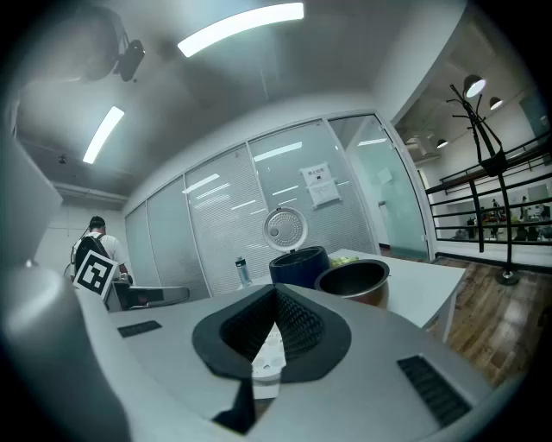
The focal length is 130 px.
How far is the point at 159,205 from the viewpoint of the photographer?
1.83 meters

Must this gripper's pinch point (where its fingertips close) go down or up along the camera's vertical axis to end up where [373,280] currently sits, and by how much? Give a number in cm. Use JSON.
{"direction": "down", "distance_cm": 15.4}

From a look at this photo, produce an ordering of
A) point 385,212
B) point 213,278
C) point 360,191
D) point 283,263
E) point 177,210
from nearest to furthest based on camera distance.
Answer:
1. point 283,263
2. point 360,191
3. point 213,278
4. point 177,210
5. point 385,212

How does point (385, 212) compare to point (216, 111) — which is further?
point (385, 212)

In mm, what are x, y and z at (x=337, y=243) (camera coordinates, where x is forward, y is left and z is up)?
(1391, -723, -268)

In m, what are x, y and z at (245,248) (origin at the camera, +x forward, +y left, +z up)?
(1.539, 0.354, -0.347)

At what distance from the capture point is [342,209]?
4.607 feet

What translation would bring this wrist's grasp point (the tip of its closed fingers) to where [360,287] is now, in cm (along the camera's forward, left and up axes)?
(28.9, -32.1, -19.4)

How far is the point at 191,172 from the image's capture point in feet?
5.79

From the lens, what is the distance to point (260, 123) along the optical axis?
1.62 metres

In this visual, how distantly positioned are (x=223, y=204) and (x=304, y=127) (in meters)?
1.50

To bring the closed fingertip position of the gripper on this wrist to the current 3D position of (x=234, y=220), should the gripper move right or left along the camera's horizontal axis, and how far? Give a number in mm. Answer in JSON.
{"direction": "left", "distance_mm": 497}

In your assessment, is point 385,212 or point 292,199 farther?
point 385,212

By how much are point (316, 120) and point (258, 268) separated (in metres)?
2.11

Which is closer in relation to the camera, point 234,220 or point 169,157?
point 234,220

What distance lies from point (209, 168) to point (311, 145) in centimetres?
145.7

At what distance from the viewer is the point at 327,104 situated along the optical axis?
1.46 m

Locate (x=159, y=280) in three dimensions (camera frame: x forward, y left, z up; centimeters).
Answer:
(172.8, 202.5, -108.7)

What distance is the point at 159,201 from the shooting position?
1.83m

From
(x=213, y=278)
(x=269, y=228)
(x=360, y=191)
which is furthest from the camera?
(x=213, y=278)

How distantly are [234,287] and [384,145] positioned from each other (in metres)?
2.90

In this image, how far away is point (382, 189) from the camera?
182.6 centimetres

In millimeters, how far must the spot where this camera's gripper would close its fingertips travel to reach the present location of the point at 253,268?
1520

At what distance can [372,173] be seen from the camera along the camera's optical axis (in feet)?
5.15

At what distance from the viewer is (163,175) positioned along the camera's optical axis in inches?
73.06

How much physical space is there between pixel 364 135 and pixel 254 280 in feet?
7.58

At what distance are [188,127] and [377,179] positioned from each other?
10.308 feet
